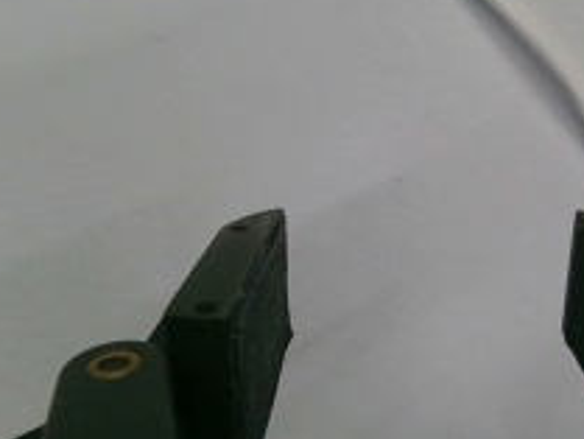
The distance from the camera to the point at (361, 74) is 19.0 centimeters.
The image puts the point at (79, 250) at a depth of 16.4 centimeters.
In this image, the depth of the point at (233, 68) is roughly 18.8 centimeters.
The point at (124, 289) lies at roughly 16.0 centimeters from the camera.
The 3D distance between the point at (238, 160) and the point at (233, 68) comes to 3.1 centimeters.
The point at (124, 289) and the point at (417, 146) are 9.2 centimeters apart.
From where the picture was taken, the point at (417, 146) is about 18.1 centimeters away.
